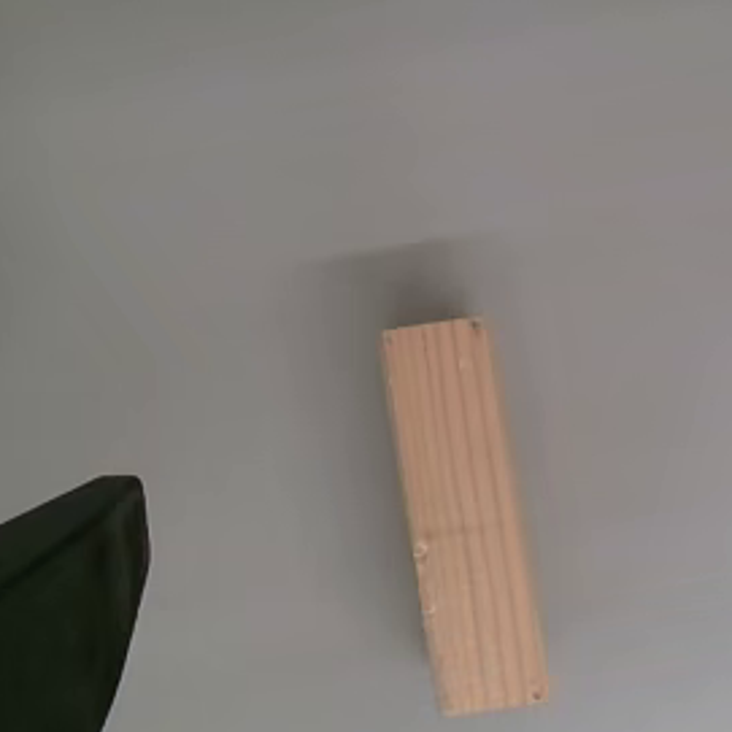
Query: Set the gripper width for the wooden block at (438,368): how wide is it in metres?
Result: 0.035 meters
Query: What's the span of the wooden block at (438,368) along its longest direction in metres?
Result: 0.122 meters
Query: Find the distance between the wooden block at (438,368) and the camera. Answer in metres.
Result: 0.332 meters
